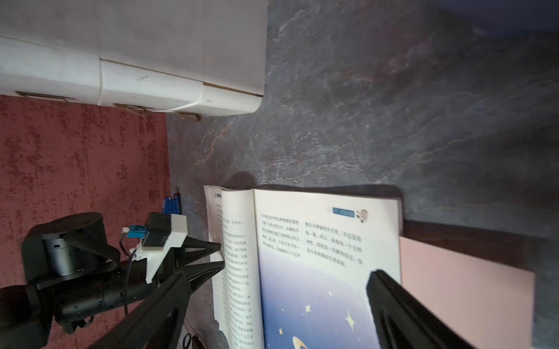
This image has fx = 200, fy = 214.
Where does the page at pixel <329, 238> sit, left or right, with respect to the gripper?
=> Should be right.
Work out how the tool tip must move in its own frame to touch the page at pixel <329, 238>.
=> Go 4.9 centimeters to the right, 4.8 centimeters down and 7.9 centimeters forward.
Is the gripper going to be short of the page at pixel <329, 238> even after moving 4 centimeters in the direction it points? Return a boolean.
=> true
